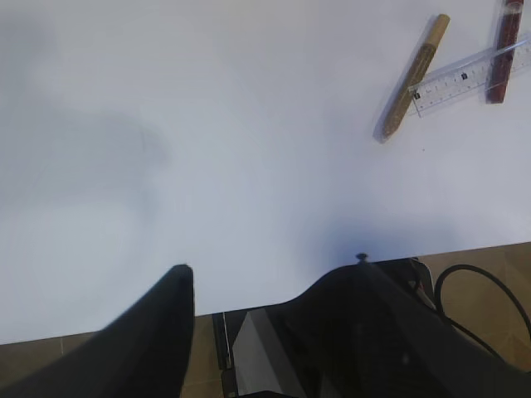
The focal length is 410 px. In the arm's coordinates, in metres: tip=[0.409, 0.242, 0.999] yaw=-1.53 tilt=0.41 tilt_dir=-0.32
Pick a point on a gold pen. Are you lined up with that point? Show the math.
Gold pen: pixel (426, 53)
Going straight down, the gripper lands at: (226, 226)
Error right in the image ≈ 0.178 m
Error up in the image ≈ 0.157 m
Image right, in the arm's axes = (cos(yaw), sin(yaw)) = (cos(-1.53), sin(-1.53)) = (0.041, -0.999)
Image up, in the arm's axes = (-sin(yaw), cos(yaw)) = (0.999, 0.041)
Move = error right × image right + error up × image up = 0.178 × (0.041, -0.999) + 0.157 × (0.999, 0.041) = (0.164, -0.171) m
Goal = tip + move = (0.409, 0.242) + (0.164, -0.171) = (0.573, 0.071) m
Length of the move = √(0.164² + (-0.171)²) = 0.237 m
Lined up (within 0.02 m)? 0.237 ≥ 0.02, so no
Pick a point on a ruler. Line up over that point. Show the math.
Ruler: pixel (446, 84)
Going straight down, the gripper lands at: (226, 226)
Error right in the image ≈ 0.203 m
Error up in the image ≈ 0.133 m
Image right, in the arm's axes = (cos(yaw), sin(yaw)) = (cos(-1.53), sin(-1.53)) = (0.041, -0.999)
Image up, in the arm's axes = (-sin(yaw), cos(yaw)) = (0.999, 0.041)
Move = error right × image right + error up × image up = 0.203 × (0.041, -0.999) + 0.133 × (0.999, 0.041) = (0.141, -0.197) m
Goal = tip + move = (0.409, 0.242) + (0.141, -0.197) = (0.550, 0.045) m
Length of the move = √(0.141² + (-0.197)²) = 0.242 m
Lined up already (within 0.02 m)? 0.242 ≥ 0.02, so no
